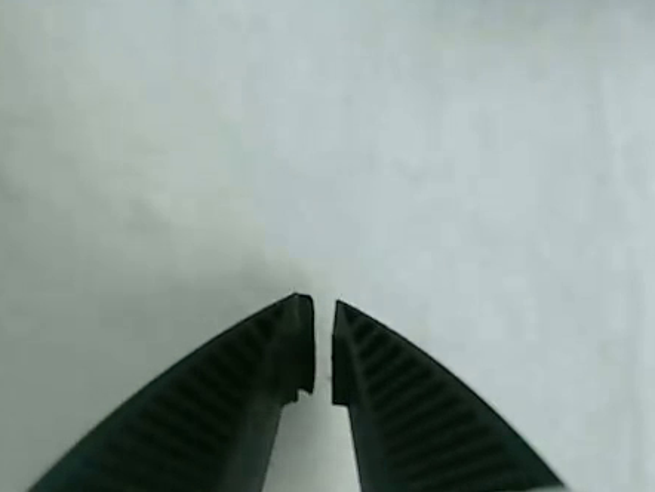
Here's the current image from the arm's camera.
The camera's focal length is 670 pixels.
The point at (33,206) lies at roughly 14.0 cm from the camera.
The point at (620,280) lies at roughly 13.7 cm from the camera.
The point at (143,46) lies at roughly 14.1 cm from the camera.
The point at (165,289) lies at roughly 13.8 cm from the camera.
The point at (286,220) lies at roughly 13.9 cm from the camera.
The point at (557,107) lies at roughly 13.9 cm from the camera.
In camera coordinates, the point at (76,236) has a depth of 13.9 cm.
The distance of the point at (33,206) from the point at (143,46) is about 4.0 cm.
